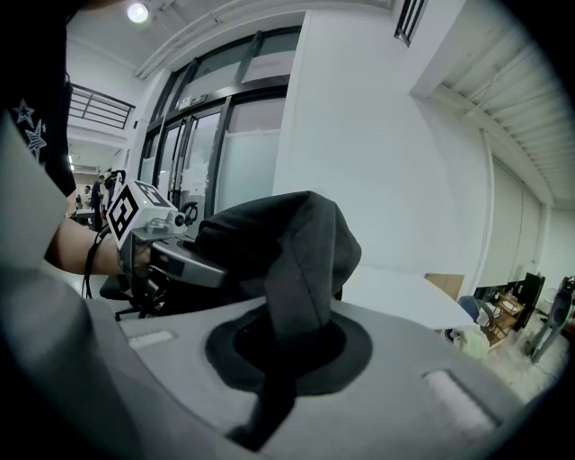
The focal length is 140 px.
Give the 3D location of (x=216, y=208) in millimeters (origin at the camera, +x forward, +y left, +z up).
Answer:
(1486, 852, 222)

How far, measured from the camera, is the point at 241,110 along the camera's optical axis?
1.304m

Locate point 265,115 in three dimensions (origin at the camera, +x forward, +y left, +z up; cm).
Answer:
(125.4, 26.5, 125.4)

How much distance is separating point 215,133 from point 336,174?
145.9 centimetres

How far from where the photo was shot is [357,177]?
0.878 meters

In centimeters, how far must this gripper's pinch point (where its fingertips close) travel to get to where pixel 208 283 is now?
8.8

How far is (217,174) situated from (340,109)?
1388 millimetres

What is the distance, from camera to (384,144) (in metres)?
0.795

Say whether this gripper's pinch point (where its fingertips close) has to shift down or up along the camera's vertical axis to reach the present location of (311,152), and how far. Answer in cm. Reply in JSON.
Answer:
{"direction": "up", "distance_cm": 61.1}

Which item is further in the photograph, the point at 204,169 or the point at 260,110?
the point at 204,169

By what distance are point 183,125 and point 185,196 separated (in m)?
1.108

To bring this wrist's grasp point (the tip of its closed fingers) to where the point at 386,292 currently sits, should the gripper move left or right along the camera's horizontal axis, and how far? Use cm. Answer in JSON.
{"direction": "right", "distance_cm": 48.0}

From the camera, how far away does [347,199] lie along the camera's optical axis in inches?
35.86

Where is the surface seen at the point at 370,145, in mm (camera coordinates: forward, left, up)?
(824, -598, 601)

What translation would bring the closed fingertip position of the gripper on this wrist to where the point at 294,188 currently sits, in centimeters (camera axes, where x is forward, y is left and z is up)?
(87.4, -4.4, 34.5)

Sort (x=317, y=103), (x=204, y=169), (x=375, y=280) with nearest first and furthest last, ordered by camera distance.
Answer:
(x=375, y=280), (x=317, y=103), (x=204, y=169)

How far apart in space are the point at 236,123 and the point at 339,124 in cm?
120.5

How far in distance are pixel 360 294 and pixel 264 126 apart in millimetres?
1689

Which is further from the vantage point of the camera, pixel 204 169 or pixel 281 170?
pixel 204 169

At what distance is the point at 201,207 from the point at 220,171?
505 millimetres

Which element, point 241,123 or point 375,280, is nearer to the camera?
point 375,280

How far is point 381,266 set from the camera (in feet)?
2.908

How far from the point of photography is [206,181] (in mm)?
1437

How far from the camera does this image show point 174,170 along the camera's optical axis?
1485 millimetres

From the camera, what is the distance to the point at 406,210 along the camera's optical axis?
81.6cm

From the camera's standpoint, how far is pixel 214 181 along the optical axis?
4.523ft

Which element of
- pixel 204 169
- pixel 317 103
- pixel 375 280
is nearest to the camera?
pixel 375 280
